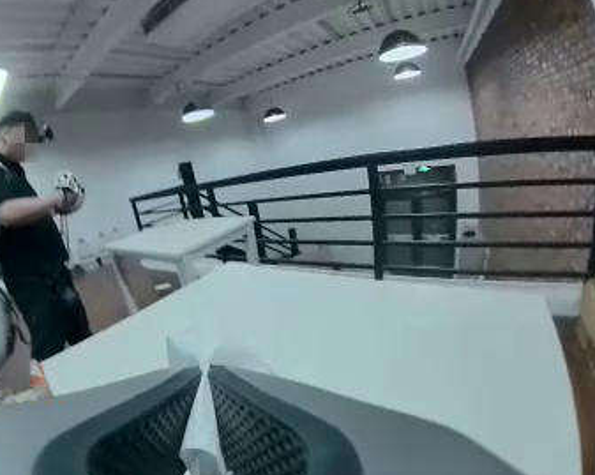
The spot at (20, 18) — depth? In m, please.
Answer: 1.00 meters
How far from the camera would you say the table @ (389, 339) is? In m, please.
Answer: 0.42 meters
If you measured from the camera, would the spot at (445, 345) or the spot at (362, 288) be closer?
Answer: The spot at (445, 345)
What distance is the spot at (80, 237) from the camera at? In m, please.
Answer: 3.06 meters
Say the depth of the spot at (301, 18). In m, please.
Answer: 2.55 meters
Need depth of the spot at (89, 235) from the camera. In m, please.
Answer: 3.17 meters
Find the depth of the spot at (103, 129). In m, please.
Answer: 3.16 meters
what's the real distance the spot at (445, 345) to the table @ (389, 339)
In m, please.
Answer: 0.09 meters
